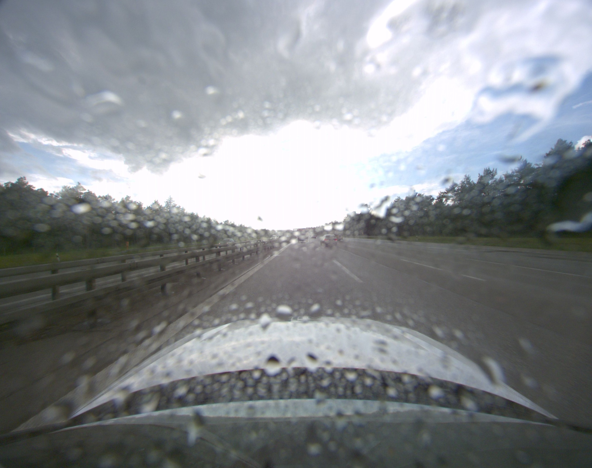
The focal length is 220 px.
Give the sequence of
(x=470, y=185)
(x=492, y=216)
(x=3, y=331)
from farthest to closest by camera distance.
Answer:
1. (x=470, y=185)
2. (x=492, y=216)
3. (x=3, y=331)

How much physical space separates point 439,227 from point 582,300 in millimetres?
55290

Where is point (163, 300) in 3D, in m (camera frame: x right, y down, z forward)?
(-3.37, 1.64, 5.48)

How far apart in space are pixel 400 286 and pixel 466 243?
28.5 metres

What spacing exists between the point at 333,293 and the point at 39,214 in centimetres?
5905

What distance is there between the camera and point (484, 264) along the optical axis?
33.2ft

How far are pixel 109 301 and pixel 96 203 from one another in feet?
206

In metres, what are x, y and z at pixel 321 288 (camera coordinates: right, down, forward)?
(0.61, 1.55, 6.25)

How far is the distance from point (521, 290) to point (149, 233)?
86.3 meters

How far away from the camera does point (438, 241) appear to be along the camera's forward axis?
3420 centimetres

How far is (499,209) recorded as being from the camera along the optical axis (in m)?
36.0

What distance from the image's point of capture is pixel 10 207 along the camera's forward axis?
120 ft

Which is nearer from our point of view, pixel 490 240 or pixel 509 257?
pixel 509 257

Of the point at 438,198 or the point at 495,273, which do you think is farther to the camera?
the point at 438,198

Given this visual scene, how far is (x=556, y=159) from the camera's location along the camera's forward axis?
28153 mm

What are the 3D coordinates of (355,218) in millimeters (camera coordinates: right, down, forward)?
(11822, -2951, 47647)

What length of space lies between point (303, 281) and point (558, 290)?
6629mm

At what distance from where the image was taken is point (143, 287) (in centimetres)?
477

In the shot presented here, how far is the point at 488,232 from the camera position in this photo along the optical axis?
134 feet

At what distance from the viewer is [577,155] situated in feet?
88.1

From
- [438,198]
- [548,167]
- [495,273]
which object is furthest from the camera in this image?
[438,198]

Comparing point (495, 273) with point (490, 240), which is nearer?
point (495, 273)

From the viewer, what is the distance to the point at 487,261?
11.2 meters
